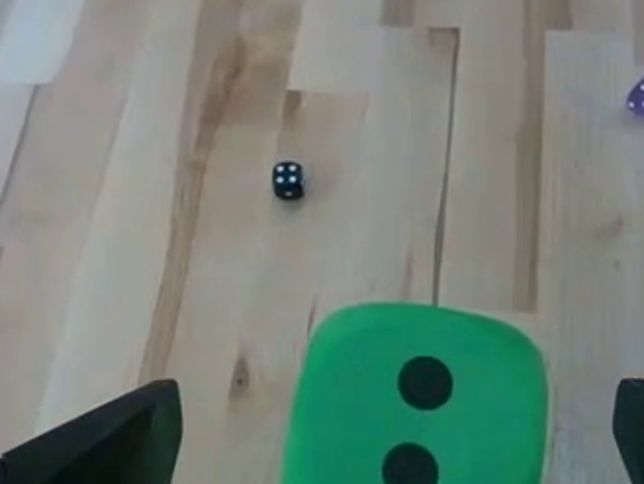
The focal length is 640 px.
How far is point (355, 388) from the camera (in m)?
0.197
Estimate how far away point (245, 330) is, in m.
0.291
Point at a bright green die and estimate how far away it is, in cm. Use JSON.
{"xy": [419, 416], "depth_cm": 19.2}
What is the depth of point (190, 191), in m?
0.319
